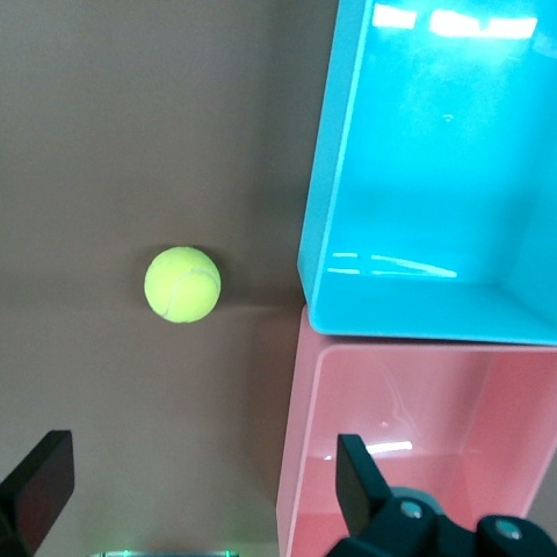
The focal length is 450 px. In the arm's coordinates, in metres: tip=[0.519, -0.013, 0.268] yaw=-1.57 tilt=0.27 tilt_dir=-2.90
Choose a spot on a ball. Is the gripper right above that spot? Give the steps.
Ball: at (182, 277)
Spot straight below the gripper: (203, 237)
Gap right in the picture ≈ -0.018 m
Gap up in the picture ≈ -0.018 m
Picture right, in the arm's axes = (cos(yaw), sin(yaw)) = (cos(-1.57), sin(-1.57)) = (0.001, -1.000)
Picture up, in the arm's axes = (-sin(yaw), cos(yaw)) = (1.000, 0.001)
Move = gap right * picture right + gap up * picture up = -0.018 * (0.001, -1.000) + (-0.018) * (1.000, 0.001) = (-0.018, 0.018) m
Goal = tip + move = (0.519, -0.013) + (-0.018, 0.018) = (0.501, 0.005) m
Length of the move = sqrt((-0.018)^2 + 0.018^2) = 0.025 m
Lined up (within 0.02 m)? 0.025 >= 0.02, so no
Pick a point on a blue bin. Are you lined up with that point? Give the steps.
Blue bin: at (456, 225)
Spot straight below the gripper: (203, 237)
Gap right in the picture ≈ 0.241 m
Gap up in the picture ≈ 0.004 m
Picture right, in the arm's axes = (cos(yaw), sin(yaw)) = (cos(-1.57), sin(-1.57)) = (0.001, -1.000)
Picture up, in the arm's axes = (-sin(yaw), cos(yaw)) = (1.000, 0.001)
Move = gap right * picture right + gap up * picture up = 0.241 * (0.001, -1.000) + 0.004 * (1.000, 0.001) = (0.004, -0.241) m
Goal = tip + move = (0.519, -0.013) + (0.004, -0.241) = (0.523, -0.254) m
Length of the move = sqrt(0.004^2 + (-0.241)^2) = 0.241 m
Lined up (within 0.02 m)? 0.241 >= 0.02, so no
